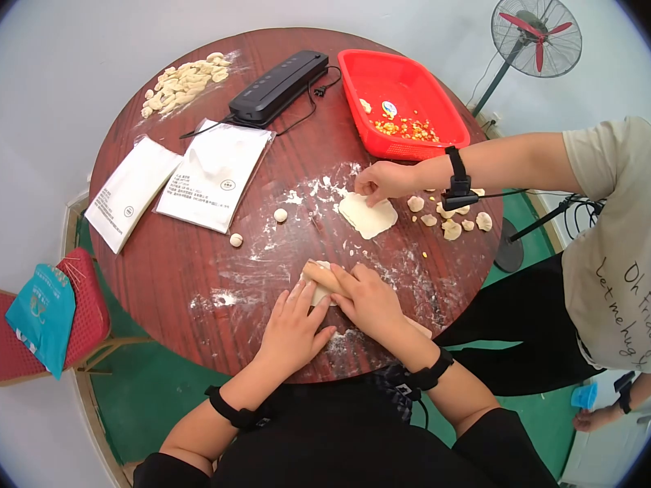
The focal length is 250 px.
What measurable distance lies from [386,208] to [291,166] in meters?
0.208

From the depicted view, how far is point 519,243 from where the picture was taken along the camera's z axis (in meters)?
1.107

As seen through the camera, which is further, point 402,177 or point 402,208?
point 402,208

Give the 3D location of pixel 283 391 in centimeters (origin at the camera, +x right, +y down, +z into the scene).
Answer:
(-6.8, 24.1, 35.5)

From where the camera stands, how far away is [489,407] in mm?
238

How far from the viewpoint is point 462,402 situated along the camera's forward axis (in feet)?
0.836

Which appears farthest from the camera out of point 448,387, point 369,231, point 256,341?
point 369,231

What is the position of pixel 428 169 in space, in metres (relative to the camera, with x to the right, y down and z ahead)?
(0.168, -0.121, 0.373)

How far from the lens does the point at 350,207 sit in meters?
0.475

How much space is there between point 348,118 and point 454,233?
0.354 meters

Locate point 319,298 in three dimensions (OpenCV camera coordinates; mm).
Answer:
(-9, 90, 409)

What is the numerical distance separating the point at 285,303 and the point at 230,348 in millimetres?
126

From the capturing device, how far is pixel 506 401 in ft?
2.658

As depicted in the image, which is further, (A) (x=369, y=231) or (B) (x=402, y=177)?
(A) (x=369, y=231)

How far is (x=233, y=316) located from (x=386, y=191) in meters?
0.343

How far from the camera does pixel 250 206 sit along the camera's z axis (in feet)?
1.478

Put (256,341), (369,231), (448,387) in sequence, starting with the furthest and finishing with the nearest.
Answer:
(369,231), (256,341), (448,387)

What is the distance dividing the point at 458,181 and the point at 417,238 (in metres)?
0.152

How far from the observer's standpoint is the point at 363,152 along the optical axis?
523mm

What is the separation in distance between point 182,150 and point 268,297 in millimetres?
388

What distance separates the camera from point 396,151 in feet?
1.585

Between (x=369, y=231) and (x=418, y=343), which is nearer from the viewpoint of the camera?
(x=418, y=343)

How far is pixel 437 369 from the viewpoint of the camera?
0.985 ft
